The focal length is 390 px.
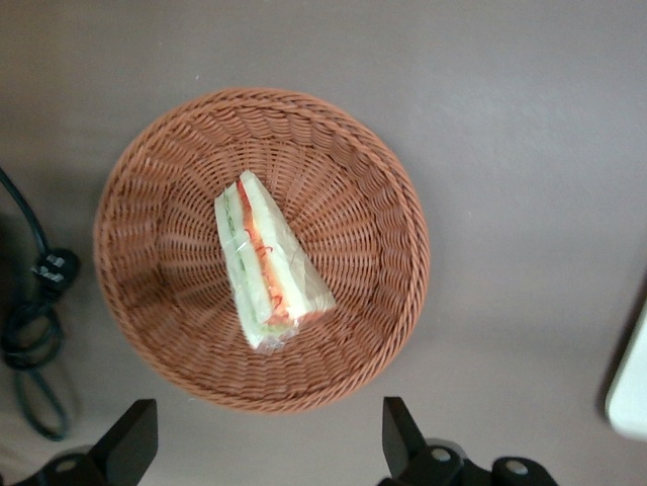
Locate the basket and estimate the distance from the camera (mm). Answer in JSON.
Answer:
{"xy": [163, 172], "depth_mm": 349}

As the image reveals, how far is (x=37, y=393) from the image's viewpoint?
16.29 inches

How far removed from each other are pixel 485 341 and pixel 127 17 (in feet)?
1.506

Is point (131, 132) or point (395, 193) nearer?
point (395, 193)

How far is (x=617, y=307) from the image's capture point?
395 millimetres

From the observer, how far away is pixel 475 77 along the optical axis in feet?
1.156

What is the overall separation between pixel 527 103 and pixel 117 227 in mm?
380

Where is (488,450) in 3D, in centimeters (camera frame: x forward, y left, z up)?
(43.2, -18.0, -22.4)

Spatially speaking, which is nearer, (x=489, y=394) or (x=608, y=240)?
(x=608, y=240)

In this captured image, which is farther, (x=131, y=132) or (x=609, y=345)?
(x=609, y=345)

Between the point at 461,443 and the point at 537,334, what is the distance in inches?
5.80

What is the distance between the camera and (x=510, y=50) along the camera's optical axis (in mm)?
347

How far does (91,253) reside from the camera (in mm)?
387

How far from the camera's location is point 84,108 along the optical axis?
1.184ft

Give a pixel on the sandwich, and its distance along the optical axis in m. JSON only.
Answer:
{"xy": [265, 265], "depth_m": 0.301}

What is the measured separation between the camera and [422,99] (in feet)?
1.172

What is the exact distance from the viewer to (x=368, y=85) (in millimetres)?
356

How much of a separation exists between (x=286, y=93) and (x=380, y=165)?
9.6 centimetres

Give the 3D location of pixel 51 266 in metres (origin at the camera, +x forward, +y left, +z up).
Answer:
(0.347, 0.245, -0.016)
